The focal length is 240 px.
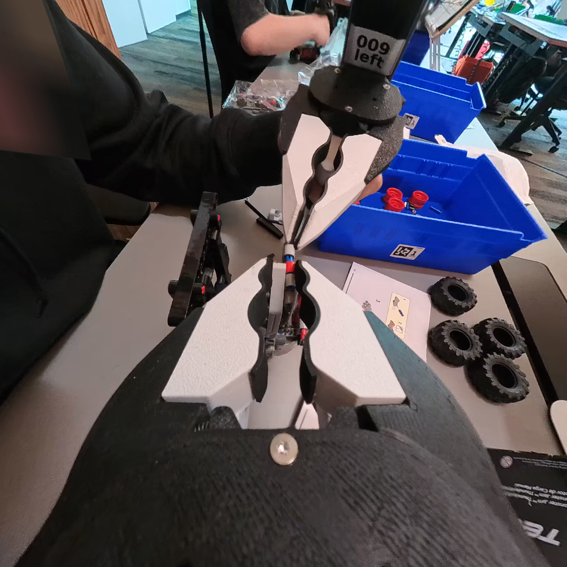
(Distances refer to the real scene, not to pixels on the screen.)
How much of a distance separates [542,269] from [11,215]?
73.5 centimetres

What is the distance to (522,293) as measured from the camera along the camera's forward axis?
1.279ft

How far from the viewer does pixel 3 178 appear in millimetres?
192

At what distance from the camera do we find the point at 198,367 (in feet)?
0.233

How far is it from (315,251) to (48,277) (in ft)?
1.069

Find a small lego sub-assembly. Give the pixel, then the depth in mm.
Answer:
(276,291), 141 mm

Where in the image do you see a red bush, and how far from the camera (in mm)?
[290,267], 145 mm

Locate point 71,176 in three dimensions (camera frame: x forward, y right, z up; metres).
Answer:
(0.246, -0.219, 0.111)

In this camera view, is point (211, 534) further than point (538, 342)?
No

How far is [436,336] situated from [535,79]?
398.8 cm

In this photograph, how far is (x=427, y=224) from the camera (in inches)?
12.07

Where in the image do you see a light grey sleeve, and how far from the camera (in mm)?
(288, 249), 151 mm

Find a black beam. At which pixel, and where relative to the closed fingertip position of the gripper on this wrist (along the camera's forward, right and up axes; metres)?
(268,222), offset (0.239, -0.025, 0.086)

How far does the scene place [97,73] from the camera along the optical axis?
252mm

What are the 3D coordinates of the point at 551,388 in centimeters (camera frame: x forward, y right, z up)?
(30.7, 34.6, -13.5)

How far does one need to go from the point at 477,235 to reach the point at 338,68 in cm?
27.0

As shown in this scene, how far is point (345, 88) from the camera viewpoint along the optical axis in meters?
0.182

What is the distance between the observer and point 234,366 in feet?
0.234

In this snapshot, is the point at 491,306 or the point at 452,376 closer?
the point at 452,376

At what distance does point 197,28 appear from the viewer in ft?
11.453

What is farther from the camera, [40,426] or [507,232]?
[507,232]
